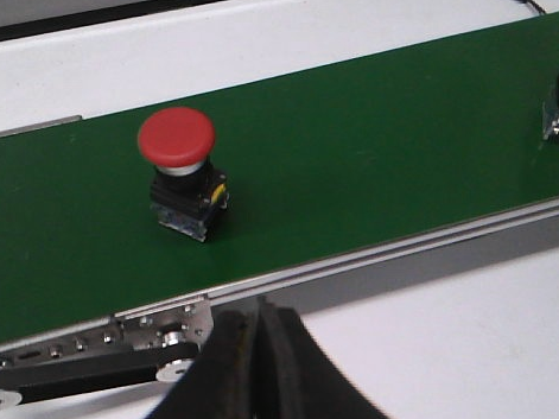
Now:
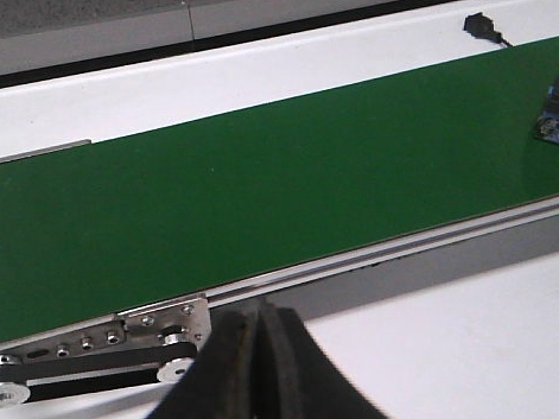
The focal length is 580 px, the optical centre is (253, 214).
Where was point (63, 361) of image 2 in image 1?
[56, 364]
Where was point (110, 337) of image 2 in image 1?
[107, 339]
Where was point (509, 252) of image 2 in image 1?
[527, 242]
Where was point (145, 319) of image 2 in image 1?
[143, 321]
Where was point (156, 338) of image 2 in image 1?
[154, 337]
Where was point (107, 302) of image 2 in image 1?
[103, 301]
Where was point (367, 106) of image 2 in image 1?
[383, 81]
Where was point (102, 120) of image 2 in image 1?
[95, 84]
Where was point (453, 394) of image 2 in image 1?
[463, 395]
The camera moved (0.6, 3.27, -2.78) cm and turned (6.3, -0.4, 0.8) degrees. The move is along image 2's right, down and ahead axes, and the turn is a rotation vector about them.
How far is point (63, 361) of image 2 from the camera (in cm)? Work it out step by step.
In image 1: (56, 364)
Lens distortion: small
Without the rotation = (56, 364) rotated by (-6.3, 0.4, -0.8) degrees = (56, 437)
Disparity in y = 437 - 361 = 76 px
Pixels from centre = 437 - 214 = 223 px
Depth = (focal length * move down - pixels from centre * move ahead) / disparity = (580 * 3.27 - 223 * (-2.78)) / 76 = (1896.6 - (-619.94)) / 76 = 2516.54 / 76 = 33.1 cm
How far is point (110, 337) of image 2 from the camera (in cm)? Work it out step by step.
In image 1: (107, 339)
Lens distortion: small
Without the rotation = (107, 339) rotated by (-6.3, 0.4, -0.8) degrees = (109, 409)
Disparity in y = 409 - 337 = 72 px
Pixels from centre = 409 - 214 = 195 px
Depth = (focal length * move down - pixels from centre * move ahead) / disparity = (580 * 3.27 - 195 * (-2.78)) / 72 = (1896.6 - (-542.1)) / 72 = 2438.7 / 72 = 33.9 cm
